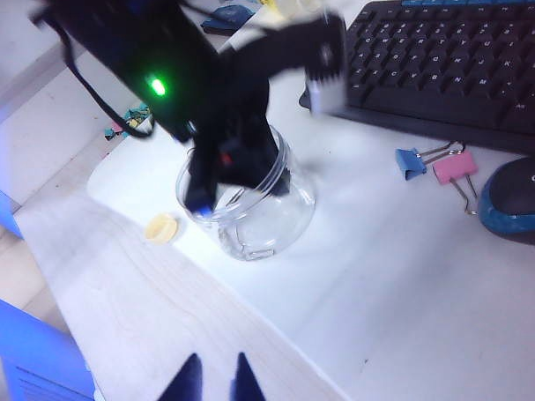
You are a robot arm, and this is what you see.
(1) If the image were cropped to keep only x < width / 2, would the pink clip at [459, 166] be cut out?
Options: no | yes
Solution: yes
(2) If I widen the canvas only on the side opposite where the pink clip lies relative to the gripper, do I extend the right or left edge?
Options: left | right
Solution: left
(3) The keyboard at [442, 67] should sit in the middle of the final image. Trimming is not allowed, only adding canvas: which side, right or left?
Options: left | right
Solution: right
